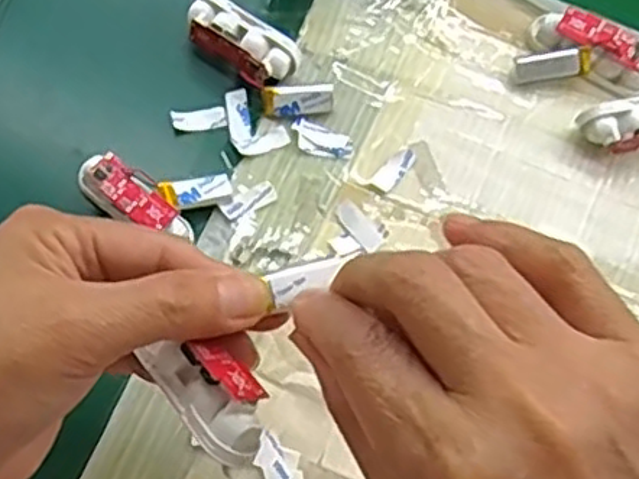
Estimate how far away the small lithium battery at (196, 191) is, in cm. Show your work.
Edge pixels: (164, 197), (233, 187)
Actual size ≈ 3.2 cm
Size in the image = √((233 − 164)² + (197 − 187)²) = 70 px
Focal length ≈ 830 px
Distance = focal length × actual size ÷ size in the image = 830 × 3.2 ÷ 70 = 37.9 cm
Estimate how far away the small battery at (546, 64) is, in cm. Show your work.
Edge pixels: (511, 72), (590, 60)
Actual size ≈ 3.9 cm
Size in the image = √((590 − 511)² + (72 − 60)²) = 80 px
Distance = focal length × actual size ÷ size in the image = 830 × 3.9 ÷ 80 = 40.5 cm
